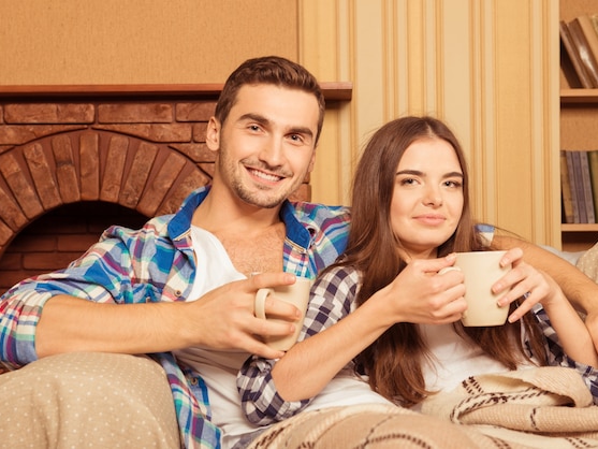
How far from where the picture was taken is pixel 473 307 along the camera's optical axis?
1084 mm

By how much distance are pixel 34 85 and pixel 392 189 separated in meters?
1.43

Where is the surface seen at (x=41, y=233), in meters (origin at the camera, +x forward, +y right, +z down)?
(2.61, -0.94, 0.03)

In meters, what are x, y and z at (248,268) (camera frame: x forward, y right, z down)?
(1.55, -0.11, 0.09)

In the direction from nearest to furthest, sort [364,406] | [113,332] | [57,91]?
1. [364,406]
2. [113,332]
3. [57,91]

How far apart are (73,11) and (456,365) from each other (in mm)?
1884

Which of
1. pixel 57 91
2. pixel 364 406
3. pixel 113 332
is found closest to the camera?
pixel 364 406

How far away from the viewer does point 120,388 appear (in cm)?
105

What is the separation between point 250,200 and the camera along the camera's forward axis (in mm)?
1557

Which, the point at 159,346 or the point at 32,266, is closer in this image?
the point at 159,346

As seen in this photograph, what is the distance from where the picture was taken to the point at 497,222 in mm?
2509

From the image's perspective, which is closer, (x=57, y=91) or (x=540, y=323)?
(x=540, y=323)

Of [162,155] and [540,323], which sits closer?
[540,323]

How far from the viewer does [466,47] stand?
8.20ft

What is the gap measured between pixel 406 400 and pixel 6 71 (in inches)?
75.5

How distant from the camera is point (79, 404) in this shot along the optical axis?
3.33 feet

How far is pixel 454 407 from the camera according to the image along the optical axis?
116 cm

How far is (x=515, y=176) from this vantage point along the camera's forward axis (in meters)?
2.51

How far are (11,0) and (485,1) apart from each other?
1.66 m

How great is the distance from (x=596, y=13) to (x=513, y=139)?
2.41 ft

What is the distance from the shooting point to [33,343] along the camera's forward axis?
3.98ft

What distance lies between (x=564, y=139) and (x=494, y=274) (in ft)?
6.38

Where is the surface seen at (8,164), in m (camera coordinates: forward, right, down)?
(2.39, -0.97, -0.20)
